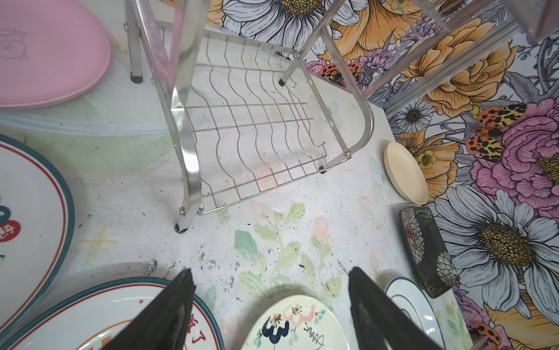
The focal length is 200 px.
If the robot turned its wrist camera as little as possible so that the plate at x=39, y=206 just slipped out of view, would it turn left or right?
right
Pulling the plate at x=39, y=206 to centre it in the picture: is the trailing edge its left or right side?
left
